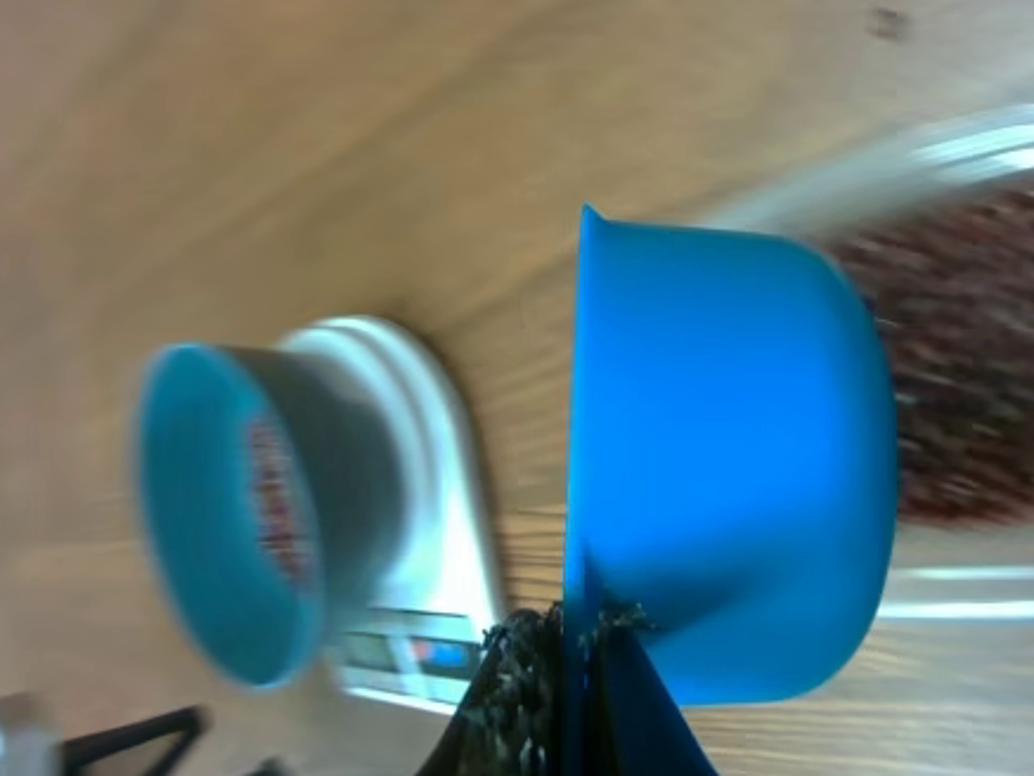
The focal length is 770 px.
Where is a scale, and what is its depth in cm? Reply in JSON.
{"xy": [401, 651], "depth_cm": 43.0}
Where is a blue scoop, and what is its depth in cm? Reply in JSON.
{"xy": [732, 493], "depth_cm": 9.9}
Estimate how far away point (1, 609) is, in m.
0.956
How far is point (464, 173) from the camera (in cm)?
37.4
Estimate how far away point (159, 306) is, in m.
0.589
